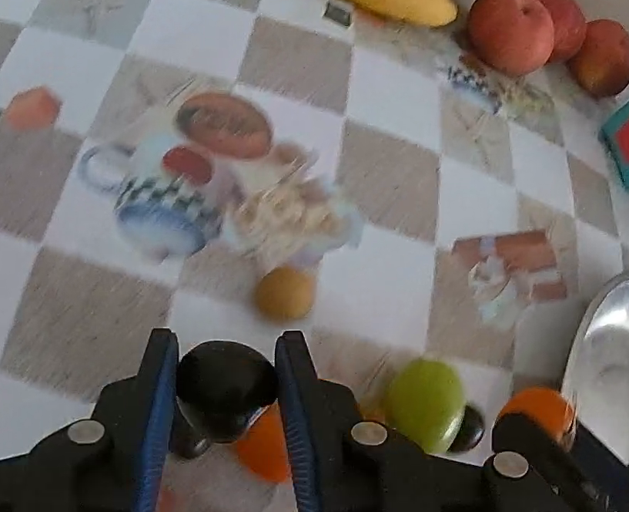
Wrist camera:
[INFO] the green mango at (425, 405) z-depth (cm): 20.3
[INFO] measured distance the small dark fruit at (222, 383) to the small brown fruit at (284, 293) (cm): 9.6
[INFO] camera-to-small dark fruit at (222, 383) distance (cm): 11.3
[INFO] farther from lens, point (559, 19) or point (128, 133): point (559, 19)
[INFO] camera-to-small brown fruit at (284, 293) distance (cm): 20.8
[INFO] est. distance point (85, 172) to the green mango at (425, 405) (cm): 19.6
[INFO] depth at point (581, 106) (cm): 39.7
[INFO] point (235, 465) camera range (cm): 19.5
